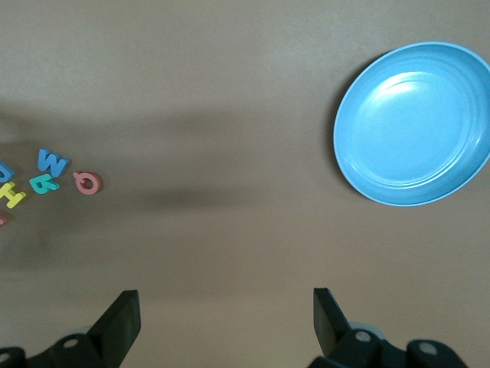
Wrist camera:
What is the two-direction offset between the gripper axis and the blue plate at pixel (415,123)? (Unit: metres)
Right by 0.228 m, then up by 0.113 m
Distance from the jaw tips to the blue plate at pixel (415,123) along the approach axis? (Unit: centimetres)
22.3 cm
